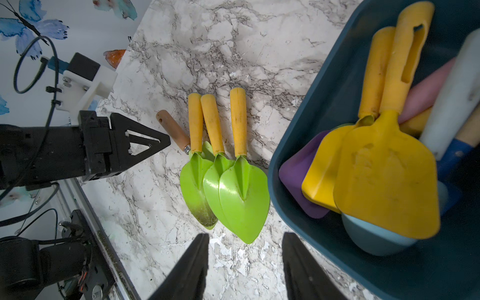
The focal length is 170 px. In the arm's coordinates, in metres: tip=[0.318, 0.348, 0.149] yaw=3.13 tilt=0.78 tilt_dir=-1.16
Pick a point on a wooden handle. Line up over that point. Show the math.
Wooden handle: pixel (165, 120)
Spot straight below the gripper: (282, 214)
Gap right in the image ≈ -0.181 m
Gap up in the image ≈ 0.136 m
Image right, in the arm's axes = (cos(yaw), sin(yaw)) = (cos(3.13), sin(3.13)) = (-1.000, 0.012)
Image up, in the arm's axes = (-sin(yaw), cos(yaw)) = (-0.012, -1.000)
Move = gap right * image right + gap up * image up = -0.181 * (-1.000, 0.012) + 0.136 * (-0.012, -1.000) = (0.179, -0.138) m
Goal = tip + move = (0.318, 0.348) + (0.179, -0.138) = (0.497, 0.210) m
Distance to move = sqrt(0.179^2 + (-0.138)^2) = 0.226 m
Lined up before moving (within 0.02 m)? 0.226 >= 0.02, so no
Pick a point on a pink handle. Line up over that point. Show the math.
Pink handle: pixel (424, 93)
Spot straight below the gripper: (282, 214)
Gap right in the image ≈ 0.145 m
Gap up in the image ≈ 0.112 m
Image right, in the arm's axes = (cos(yaw), sin(yaw)) = (cos(3.13), sin(3.13)) = (-1.000, 0.012)
Image up, in the arm's axes = (-sin(yaw), cos(yaw)) = (-0.012, -1.000)
Move = gap right * image right + gap up * image up = 0.145 * (-1.000, 0.012) + 0.112 * (-0.012, -1.000) = (-0.146, -0.110) m
Goal = tip + move = (0.318, 0.348) + (-0.146, -0.110) = (0.172, 0.238) m
Distance to move = sqrt((-0.146)^2 + (-0.110)^2) = 0.183 m
Lined up before moving (within 0.02 m)? 0.183 >= 0.02, so no
